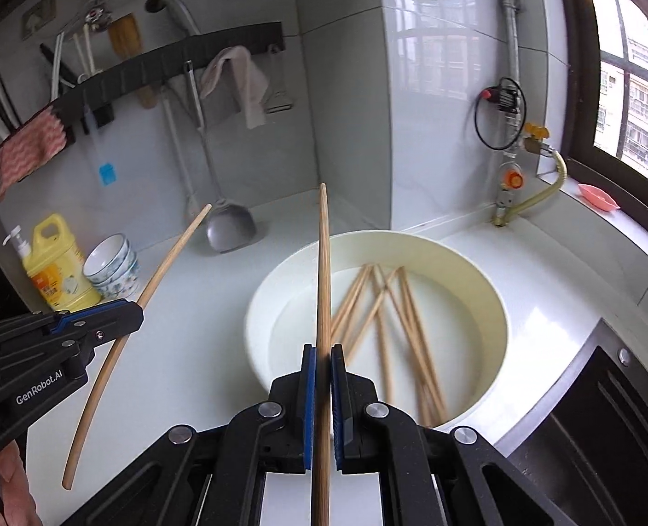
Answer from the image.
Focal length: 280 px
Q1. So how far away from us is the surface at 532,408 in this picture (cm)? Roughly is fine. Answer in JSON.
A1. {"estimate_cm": 24}

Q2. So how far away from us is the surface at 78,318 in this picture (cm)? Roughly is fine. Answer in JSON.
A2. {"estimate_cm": 11}

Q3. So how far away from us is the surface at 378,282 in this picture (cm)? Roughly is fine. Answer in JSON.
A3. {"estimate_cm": 40}

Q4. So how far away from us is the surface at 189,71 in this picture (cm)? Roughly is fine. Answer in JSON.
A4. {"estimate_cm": 35}

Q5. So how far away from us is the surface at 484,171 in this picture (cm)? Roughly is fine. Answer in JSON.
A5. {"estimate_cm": 48}

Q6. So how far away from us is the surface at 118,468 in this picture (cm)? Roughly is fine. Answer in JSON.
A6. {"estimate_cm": 21}

